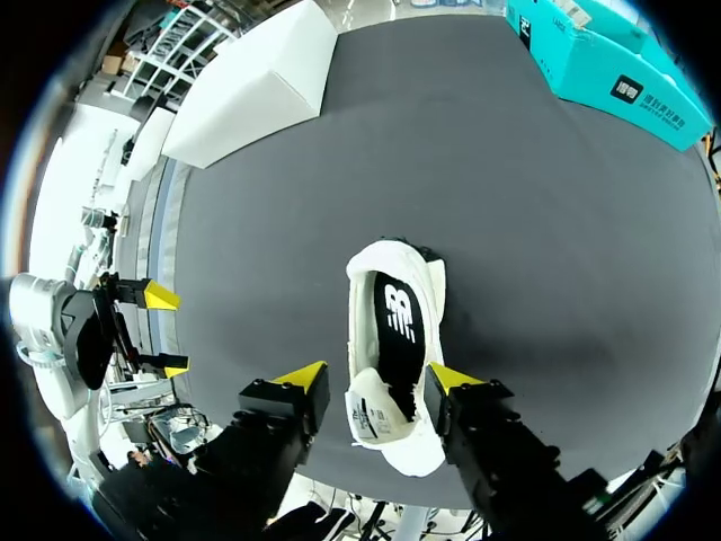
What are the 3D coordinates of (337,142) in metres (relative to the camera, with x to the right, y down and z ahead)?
(-0.061, -0.204, 0.314)

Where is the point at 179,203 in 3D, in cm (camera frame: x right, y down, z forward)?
(-57.7, -21.6, 48.6)

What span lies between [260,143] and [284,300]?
31.2cm

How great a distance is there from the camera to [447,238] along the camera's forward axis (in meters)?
0.27

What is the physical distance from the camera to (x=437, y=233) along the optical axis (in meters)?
0.27

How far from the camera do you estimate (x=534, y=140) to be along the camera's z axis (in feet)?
0.73

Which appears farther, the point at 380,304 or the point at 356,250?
the point at 356,250

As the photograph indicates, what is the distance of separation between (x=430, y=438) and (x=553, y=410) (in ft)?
0.58

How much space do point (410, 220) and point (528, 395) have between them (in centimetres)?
26.9

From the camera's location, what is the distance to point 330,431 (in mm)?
312

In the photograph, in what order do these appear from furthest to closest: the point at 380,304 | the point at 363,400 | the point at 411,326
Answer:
the point at 380,304, the point at 411,326, the point at 363,400

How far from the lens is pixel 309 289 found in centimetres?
32.3

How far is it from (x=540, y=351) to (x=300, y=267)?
33.9 centimetres

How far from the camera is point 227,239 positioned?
391 millimetres

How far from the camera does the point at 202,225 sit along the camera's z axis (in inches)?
16.88

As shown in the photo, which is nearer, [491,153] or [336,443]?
[491,153]

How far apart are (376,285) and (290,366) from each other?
8.40 inches

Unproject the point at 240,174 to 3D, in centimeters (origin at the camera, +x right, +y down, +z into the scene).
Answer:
(-27.5, -20.8, 38.6)

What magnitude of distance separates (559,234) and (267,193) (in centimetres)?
43.9

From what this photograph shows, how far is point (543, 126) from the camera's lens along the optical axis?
0.22 meters

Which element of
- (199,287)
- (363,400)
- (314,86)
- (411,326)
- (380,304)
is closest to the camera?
(363,400)

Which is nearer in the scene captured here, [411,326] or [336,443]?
[411,326]

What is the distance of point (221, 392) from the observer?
0.41m
